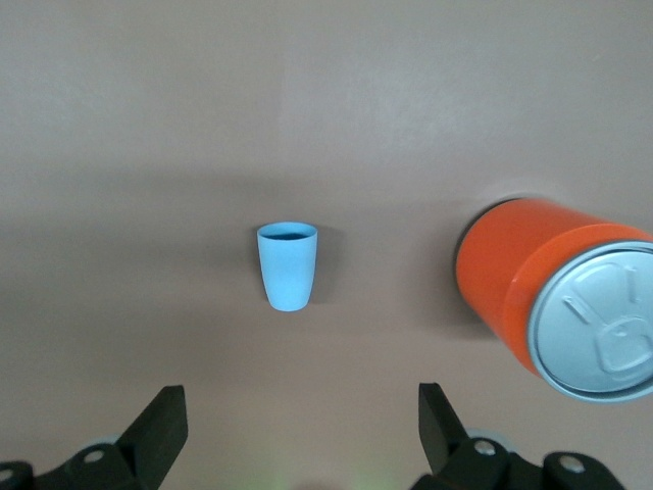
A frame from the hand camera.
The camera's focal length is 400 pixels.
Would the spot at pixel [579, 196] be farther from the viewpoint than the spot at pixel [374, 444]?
No.
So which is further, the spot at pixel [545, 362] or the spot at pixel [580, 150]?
The spot at pixel [580, 150].
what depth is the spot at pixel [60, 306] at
58.6 centimeters.
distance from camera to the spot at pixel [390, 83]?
49.4 centimeters.
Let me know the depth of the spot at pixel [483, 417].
63.1 centimeters.
